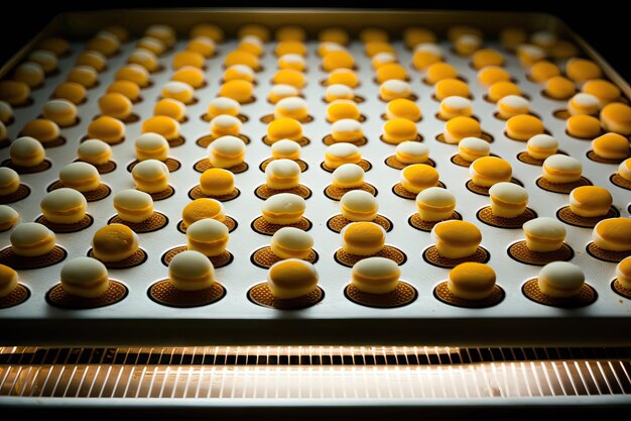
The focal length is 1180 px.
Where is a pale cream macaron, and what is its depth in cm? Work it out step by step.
Position in the image: (291, 279)
Endpoints: (267, 282), (318, 276)
Size in pixels = √((318 - 267)² + (282 - 276)²) = 51 px
Physical size ≈ 3.9 cm
Depth = focal length · physical size / size in pixels = 1180 · 3.9 / 51 = 90.2 cm
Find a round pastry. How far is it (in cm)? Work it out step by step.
Position in the image: (456, 238)
Endpoints: (431, 236), (481, 240)
Size in pixels = √((481 - 431)² + (240 - 236)²) = 50 px
Physical size ≈ 4.0 cm
Depth = focal length · physical size / size in pixels = 1180 · 4.0 / 50 = 94.4 cm
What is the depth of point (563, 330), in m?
0.88
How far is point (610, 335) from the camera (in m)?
0.89
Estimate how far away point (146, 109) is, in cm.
126.1
